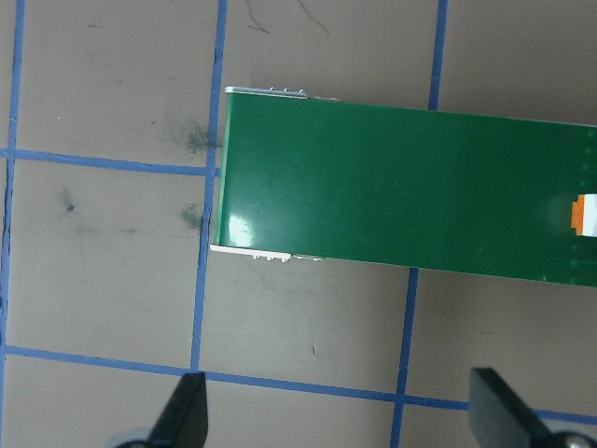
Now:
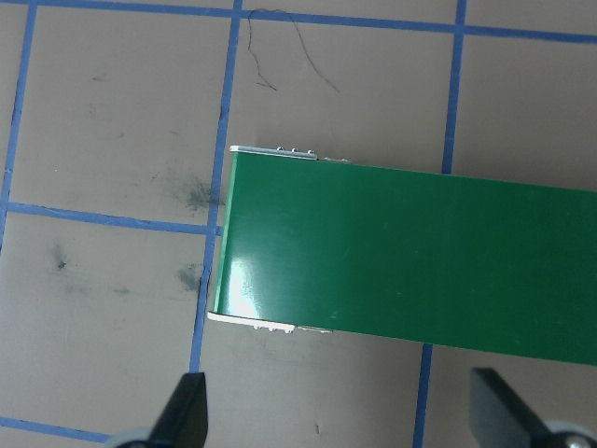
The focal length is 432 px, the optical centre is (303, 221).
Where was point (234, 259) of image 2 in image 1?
[233, 195]
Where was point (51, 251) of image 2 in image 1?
[60, 195]
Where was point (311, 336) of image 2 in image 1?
[305, 266]
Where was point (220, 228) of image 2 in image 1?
[218, 169]
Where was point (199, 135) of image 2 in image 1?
[194, 80]
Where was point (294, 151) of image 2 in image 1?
[286, 91]
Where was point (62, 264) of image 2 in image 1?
[71, 207]
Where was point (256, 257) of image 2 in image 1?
[254, 192]
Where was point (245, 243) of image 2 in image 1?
[243, 180]
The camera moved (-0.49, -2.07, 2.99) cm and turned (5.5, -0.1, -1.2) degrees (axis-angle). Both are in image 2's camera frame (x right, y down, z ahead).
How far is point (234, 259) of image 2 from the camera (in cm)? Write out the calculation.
Match in image 1: (233, 195)
Lens distortion: small
Without the rotation = (233, 195) rotated by (-5.5, 0.1, 1.2) degrees = (234, 235)
Parallax in y = 235 − 259 = -24 px
Pixels from centre = 235 − 221 = 14 px
Depth = (focal length × move down − pixels from centre × move ahead) / parallax = (432 × (-2.07) − 14 × 2.99) / (-24) = (-894.24 − 41.86) / (-24) = -936.1 / (-24) = 39.0 cm
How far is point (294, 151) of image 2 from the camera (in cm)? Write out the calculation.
Match in image 1: (286, 91)
Lens distortion: small
Without the rotation = (286, 91) rotated by (-5.5, 0.1, 1.2) degrees = (289, 135)
Parallax in y = 135 − 151 = -16 px
Pixels from centre = 135 − 221 = -86 px
Depth = (focal length × move down − pixels from centre × move ahead) / parallax = (432 × (-2.07) − (-86) × 2.99) / (-16) = (-894.24 − (-257.14)) / (-16) = -637.1 / (-16) = 39.8 cm
